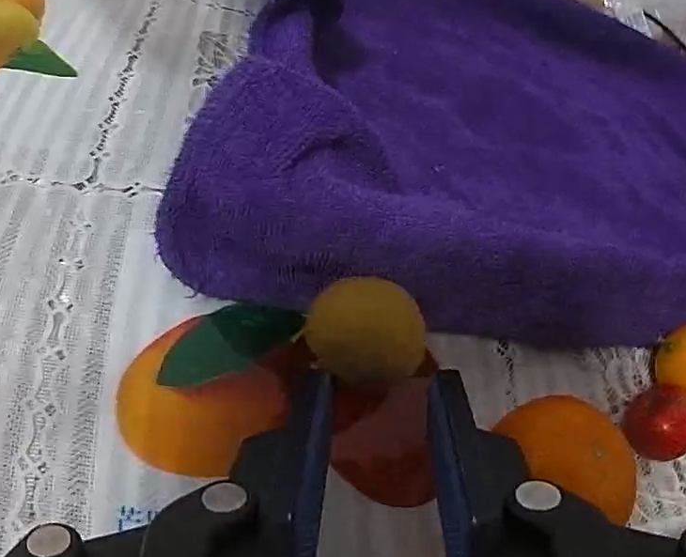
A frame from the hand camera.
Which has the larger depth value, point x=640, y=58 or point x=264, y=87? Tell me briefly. Point x=640, y=58 is the farther one.
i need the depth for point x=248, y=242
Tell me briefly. About 12.9 cm from the camera.
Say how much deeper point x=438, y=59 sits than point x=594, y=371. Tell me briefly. Just about 7.8 cm.
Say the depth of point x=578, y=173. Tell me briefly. Around 23.2 cm.
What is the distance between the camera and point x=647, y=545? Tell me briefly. Approximately 6.7 cm.
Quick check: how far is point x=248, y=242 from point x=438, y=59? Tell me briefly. ~16.4 cm
